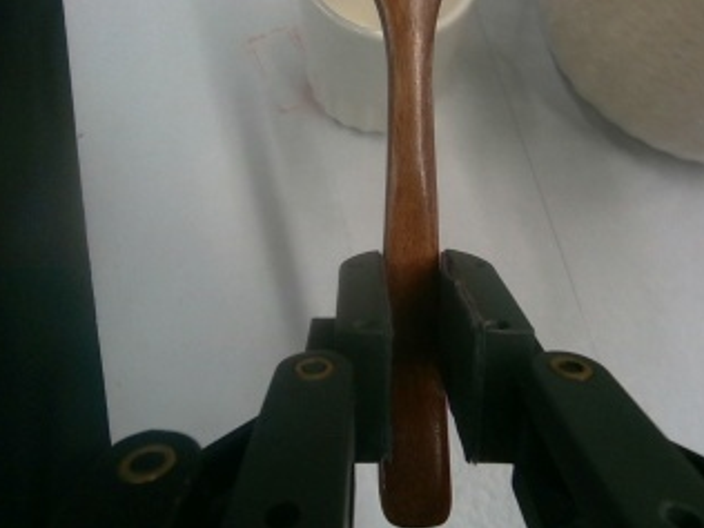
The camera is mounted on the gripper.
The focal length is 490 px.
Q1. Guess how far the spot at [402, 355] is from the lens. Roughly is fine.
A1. I'd estimate 9 cm.

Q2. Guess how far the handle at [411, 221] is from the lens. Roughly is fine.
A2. I'd estimate 10 cm.

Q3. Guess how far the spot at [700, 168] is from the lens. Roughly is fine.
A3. I'd estimate 23 cm.

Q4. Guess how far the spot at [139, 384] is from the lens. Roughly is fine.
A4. I'd estimate 20 cm.

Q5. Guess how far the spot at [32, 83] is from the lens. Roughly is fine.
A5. I'd estimate 23 cm.

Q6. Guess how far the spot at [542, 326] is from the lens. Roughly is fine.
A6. I'd estimate 21 cm.

